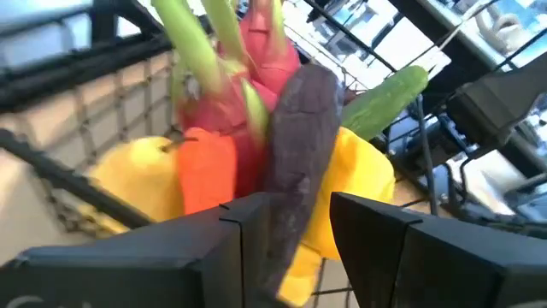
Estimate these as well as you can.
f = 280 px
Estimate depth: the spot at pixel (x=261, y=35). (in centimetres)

24.7 centimetres

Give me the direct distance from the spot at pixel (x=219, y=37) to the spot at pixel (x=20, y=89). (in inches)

6.7 inches

